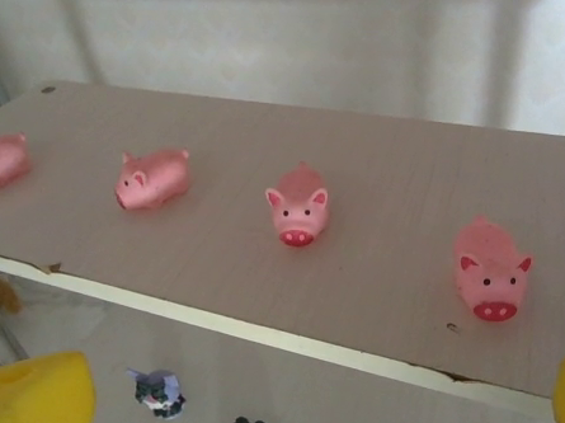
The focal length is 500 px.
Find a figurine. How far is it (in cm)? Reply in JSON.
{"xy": [158, 389], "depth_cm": 46.2}
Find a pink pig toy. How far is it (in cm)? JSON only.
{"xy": [490, 268], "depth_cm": 21.5}
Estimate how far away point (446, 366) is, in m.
0.208
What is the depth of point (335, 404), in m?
0.492
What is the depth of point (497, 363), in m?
0.206
